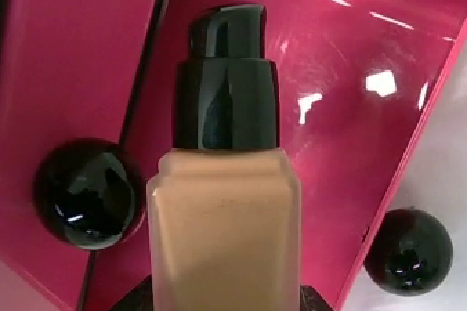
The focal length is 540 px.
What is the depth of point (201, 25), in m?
0.11
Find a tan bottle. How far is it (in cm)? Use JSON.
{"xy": [223, 191], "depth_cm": 11.3}
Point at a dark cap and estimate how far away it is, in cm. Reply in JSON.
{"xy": [227, 89], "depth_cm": 11.2}
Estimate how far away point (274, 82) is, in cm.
11.8
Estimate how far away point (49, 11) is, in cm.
12.4
